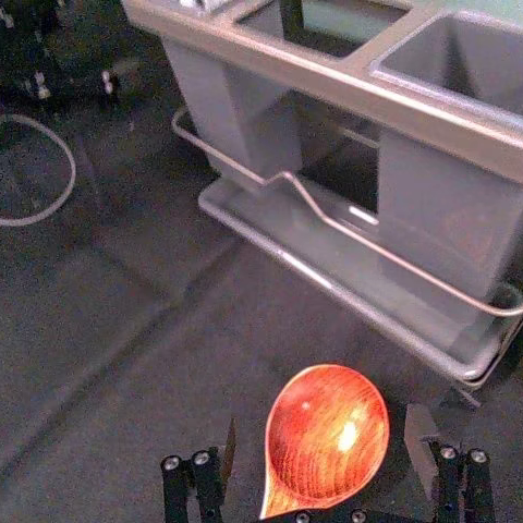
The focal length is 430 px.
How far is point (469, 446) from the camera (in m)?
0.227
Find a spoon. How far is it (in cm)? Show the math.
Location: (327, 430)
Edge pixels: (266, 439), (387, 447)
Apparent size = sqrt((387 - 266)^2 + (447 - 439)^2) = 121 px
Actual size ≈ 6.1 cm
Depth = focal length * actual size / apparent size = 430 * 6.1 / 121 = 21.7 cm
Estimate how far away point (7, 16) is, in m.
0.302
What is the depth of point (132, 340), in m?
0.292
